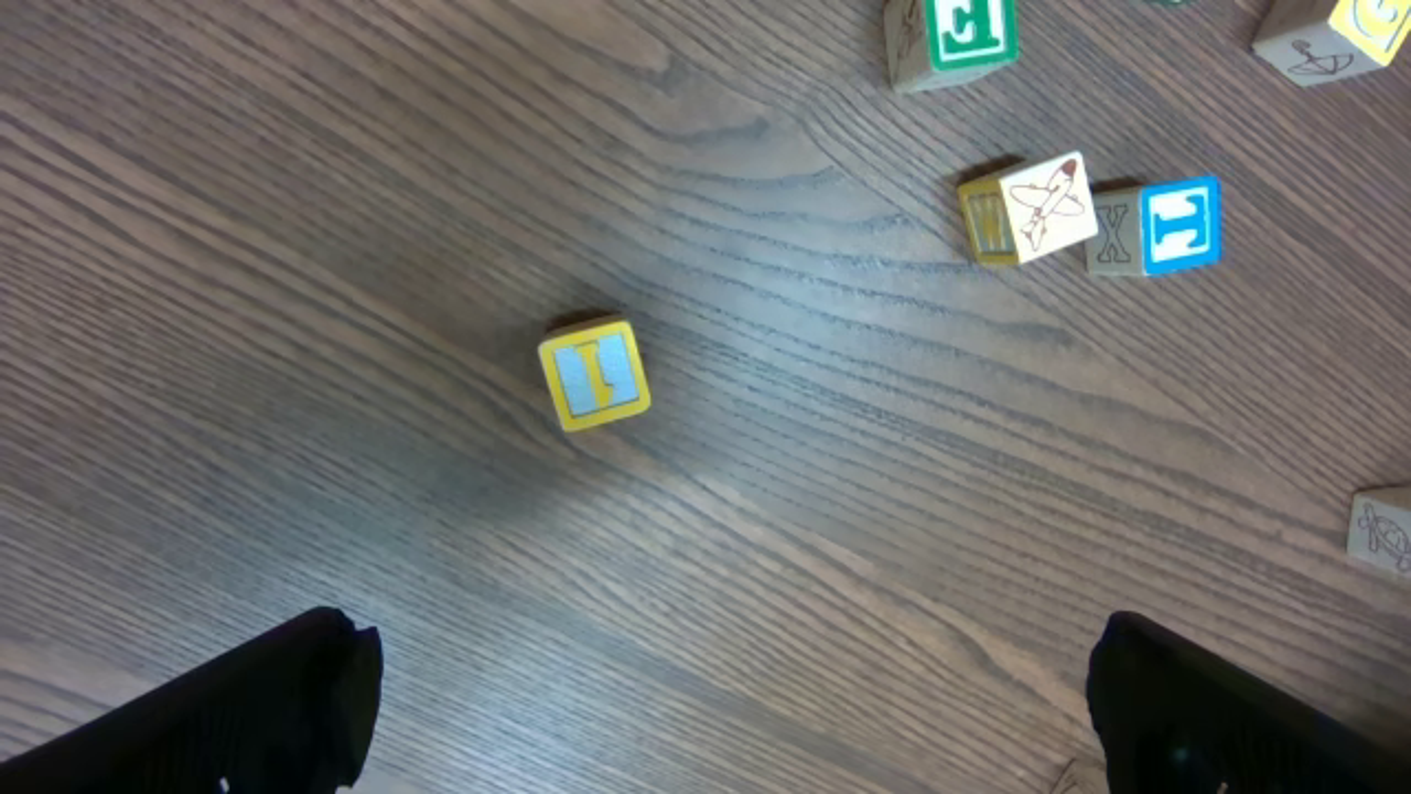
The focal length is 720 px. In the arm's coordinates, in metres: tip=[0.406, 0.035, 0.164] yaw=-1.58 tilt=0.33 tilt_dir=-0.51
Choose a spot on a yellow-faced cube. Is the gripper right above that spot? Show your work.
Yellow-faced cube: pixel (589, 360)
Spot straight below the gripper: (630, 414)
Gap right in the picture ≈ -0.014 m
Gap up in the picture ≈ 0.024 m
Picture right, in the arm's axes = (cos(yaw), sin(yaw)) = (cos(-1.58), sin(-1.58)) = (-0.009, -1.000)
Picture up, in the arm's axes = (-sin(yaw), cos(yaw)) = (1.000, -0.009)
Move = gap right * picture right + gap up * picture up = -0.014 * (-0.009, -1.000) + 0.024 * (1.000, -0.009) = (0.024, 0.014) m
New position = tip + move = (0.406, 0.035) + (0.024, 0.014) = (0.430, 0.049) m
Distance to move = sqrt(0.024^2 + 0.014^2) = 0.028 m
Lined up (within 0.02 m)? 0.028 >= 0.02, so no
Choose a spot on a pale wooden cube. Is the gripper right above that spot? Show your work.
Pale wooden cube: pixel (1379, 528)
Spot straight below the gripper: (630, 414)
Gap right in the picture ≈ 0.317 m
Gap up in the picture ≈ -0.052 m
Picture right, in the arm's axes = (cos(yaw), sin(yaw)) = (cos(-1.58), sin(-1.58)) = (-0.009, -1.000)
Picture up, in the arm's axes = (-sin(yaw), cos(yaw)) = (1.000, -0.009)
Move = gap right * picture right + gap up * picture up = 0.317 * (-0.009, -1.000) + (-0.052) * (1.000, -0.009) = (-0.055, -0.317) m
New position = tip + move = (0.406, 0.035) + (-0.055, -0.317) = (0.351, -0.282) m
Distance to move = sqrt((-0.055)^2 + (-0.317)^2) = 0.322 m
Lined up (within 0.02 m)? 0.322 >= 0.02, so no
